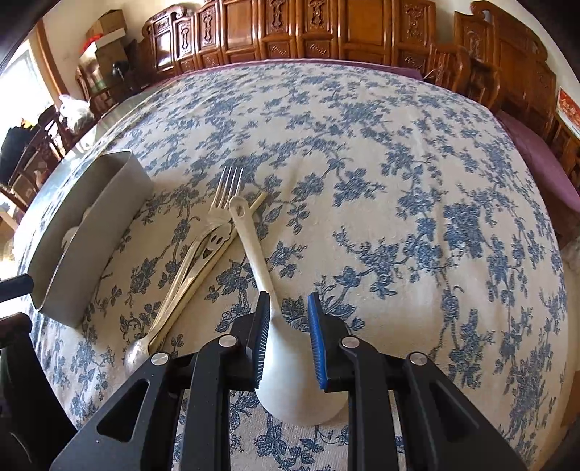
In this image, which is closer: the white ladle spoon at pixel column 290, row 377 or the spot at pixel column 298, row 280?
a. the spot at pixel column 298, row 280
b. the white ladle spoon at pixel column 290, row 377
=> b
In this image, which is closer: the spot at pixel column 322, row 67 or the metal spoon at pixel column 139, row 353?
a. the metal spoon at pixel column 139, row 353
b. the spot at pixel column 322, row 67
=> a
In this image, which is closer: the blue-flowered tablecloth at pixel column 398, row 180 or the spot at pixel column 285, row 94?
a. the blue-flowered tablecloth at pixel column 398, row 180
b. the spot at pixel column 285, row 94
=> a
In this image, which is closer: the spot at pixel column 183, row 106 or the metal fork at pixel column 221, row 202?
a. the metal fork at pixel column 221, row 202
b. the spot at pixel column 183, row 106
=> a
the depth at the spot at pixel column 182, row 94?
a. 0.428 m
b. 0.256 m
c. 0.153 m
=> a
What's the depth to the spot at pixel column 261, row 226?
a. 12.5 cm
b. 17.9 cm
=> b
